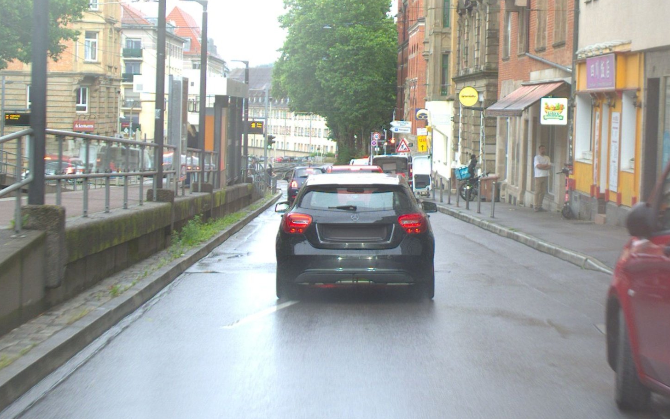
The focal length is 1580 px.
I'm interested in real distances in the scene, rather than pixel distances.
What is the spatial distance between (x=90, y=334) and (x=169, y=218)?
31.7 ft

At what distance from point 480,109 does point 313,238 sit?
54.8 metres

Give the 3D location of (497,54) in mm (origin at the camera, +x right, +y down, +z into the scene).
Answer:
(6712, -6337, 65000)

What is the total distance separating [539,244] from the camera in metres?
29.1

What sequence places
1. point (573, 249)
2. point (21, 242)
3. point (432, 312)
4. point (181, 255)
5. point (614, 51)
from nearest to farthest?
point (21, 242)
point (432, 312)
point (181, 255)
point (573, 249)
point (614, 51)

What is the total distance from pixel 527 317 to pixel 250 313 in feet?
9.45

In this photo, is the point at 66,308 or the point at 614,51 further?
the point at 614,51

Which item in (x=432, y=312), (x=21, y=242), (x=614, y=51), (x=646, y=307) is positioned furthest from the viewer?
(x=614, y=51)

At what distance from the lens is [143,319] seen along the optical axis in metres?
15.0

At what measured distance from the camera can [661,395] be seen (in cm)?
949

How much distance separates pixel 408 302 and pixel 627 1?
66.1 ft

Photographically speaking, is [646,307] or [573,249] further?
[573,249]

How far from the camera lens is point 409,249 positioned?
16656mm

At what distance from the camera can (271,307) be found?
54.1 ft

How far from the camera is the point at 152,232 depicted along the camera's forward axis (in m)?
20.3

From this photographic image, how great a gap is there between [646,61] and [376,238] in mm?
17334

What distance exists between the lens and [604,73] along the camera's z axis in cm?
3635

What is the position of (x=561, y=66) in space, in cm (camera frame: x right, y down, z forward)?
(659, -415, 4592)

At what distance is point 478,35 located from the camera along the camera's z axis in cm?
7145

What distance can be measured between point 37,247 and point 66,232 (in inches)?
37.3

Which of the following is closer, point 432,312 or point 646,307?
point 646,307

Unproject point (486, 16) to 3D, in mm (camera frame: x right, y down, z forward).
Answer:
(6727, -8543, 70239)

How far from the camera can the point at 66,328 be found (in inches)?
498
